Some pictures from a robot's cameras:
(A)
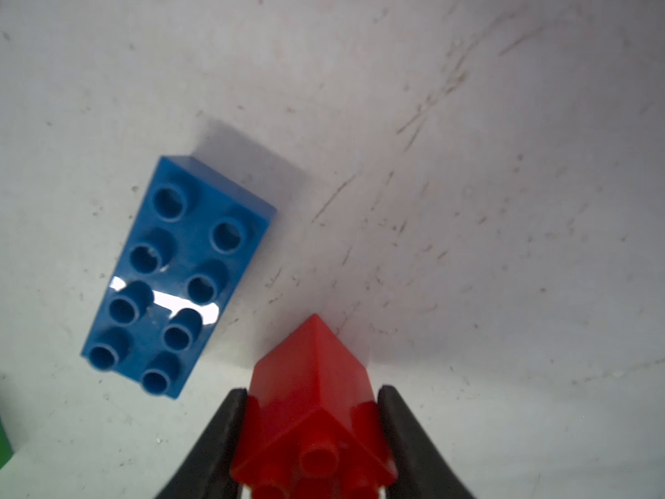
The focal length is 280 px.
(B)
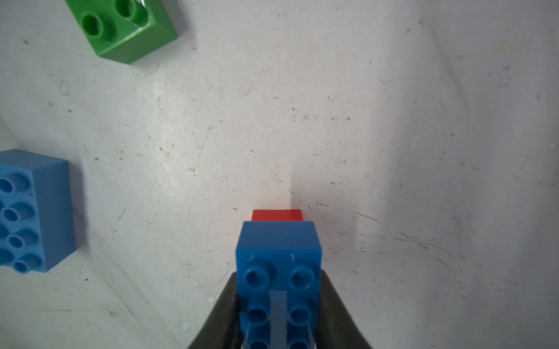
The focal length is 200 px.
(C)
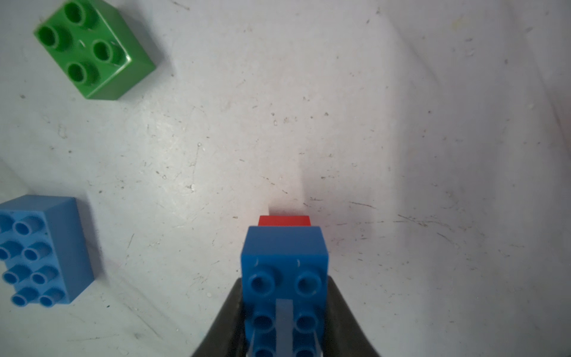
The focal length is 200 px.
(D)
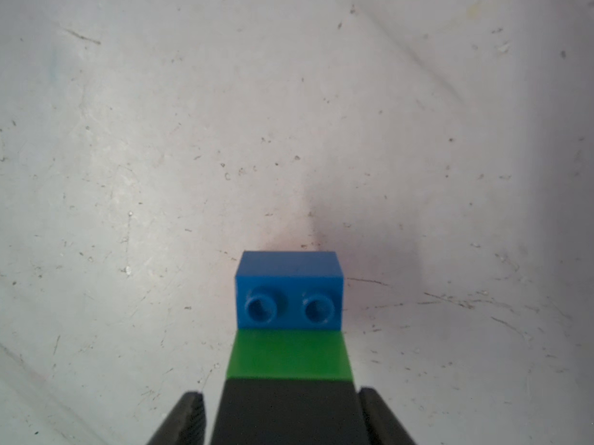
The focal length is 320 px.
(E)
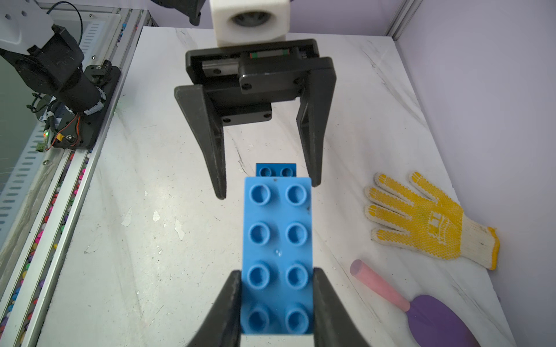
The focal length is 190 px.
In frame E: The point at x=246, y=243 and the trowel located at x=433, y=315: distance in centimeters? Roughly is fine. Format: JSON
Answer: {"value_cm": 39}
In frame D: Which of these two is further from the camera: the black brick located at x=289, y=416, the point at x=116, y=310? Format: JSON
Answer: {"value": "point at x=116, y=310"}
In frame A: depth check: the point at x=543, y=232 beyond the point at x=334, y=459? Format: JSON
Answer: {"value": true}
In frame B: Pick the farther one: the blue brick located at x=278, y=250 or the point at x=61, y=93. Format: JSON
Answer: {"value": "point at x=61, y=93"}
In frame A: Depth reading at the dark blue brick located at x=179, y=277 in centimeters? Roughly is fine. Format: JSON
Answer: {"value_cm": 8}
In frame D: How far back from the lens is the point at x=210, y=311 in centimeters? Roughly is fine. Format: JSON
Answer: {"value_cm": 16}
